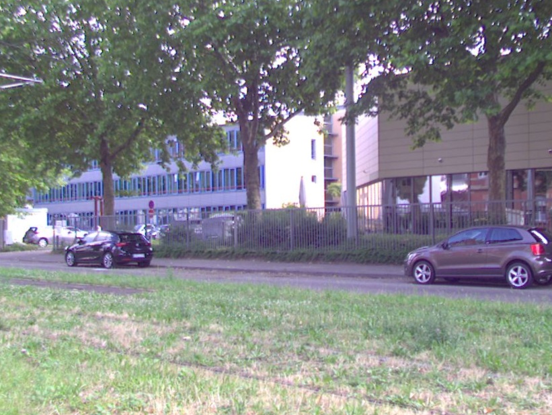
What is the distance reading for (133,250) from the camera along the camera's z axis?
2563 centimetres

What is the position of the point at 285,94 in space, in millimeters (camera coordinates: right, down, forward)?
(374, -4115, 25361)

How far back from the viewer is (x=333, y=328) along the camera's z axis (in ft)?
28.6

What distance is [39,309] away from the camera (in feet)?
39.1

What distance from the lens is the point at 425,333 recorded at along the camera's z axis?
7903 millimetres

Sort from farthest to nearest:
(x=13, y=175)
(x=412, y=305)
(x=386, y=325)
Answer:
(x=13, y=175), (x=412, y=305), (x=386, y=325)

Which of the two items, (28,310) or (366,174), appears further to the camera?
(366,174)

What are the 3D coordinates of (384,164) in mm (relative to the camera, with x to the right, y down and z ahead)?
(5169, -1939, 31591)

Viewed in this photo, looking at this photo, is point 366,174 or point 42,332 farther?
point 366,174

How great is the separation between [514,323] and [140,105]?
22474 mm

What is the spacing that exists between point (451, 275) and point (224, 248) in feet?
47.7

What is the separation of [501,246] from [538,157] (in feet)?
42.2

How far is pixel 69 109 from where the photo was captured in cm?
3768

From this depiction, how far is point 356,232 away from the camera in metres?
23.2

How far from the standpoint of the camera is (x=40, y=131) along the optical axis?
34.4 meters

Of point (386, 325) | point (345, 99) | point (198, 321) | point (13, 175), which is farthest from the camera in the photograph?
point (13, 175)

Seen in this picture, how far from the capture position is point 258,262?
26.4 m

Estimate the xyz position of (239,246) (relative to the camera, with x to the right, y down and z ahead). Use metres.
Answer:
(-1.49, 1.57, 28.06)

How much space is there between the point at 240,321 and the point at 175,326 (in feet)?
3.03

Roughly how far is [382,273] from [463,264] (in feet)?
13.8

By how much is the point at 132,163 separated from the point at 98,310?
2847cm

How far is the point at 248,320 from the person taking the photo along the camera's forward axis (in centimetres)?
974

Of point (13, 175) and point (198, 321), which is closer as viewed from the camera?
point (198, 321)
